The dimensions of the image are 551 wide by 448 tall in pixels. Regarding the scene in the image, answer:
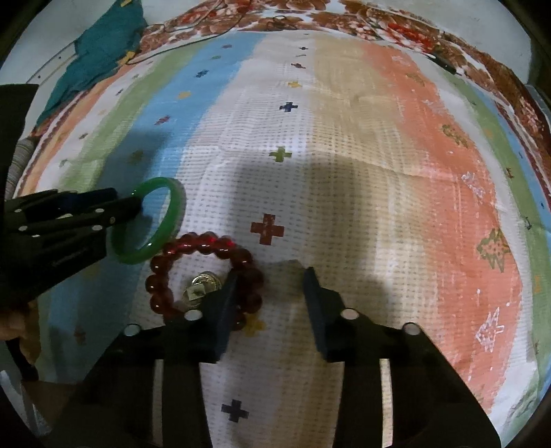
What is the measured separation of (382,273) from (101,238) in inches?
6.26

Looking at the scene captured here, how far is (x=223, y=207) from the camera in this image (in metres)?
0.14

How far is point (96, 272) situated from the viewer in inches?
4.92

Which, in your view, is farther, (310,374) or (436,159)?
(436,159)

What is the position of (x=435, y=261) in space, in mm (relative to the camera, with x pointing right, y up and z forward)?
(106, -24, 109)

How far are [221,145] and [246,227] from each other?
0.08 m

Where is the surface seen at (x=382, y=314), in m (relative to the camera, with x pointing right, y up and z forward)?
(0.061, -0.051, 0.102)

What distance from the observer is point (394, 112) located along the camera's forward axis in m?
0.17

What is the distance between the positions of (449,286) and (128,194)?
25.9 cm

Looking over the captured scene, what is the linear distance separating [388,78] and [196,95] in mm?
258

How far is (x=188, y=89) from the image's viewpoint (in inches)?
8.59

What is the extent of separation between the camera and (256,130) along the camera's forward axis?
163 millimetres

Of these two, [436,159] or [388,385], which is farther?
[436,159]

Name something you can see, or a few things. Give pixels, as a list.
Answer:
- red bead bracelet (172, 247)

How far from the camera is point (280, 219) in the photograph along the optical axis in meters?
0.13

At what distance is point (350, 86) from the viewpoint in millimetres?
197

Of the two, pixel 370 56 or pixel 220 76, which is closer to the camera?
pixel 220 76

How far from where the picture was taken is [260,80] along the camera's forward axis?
20.6cm
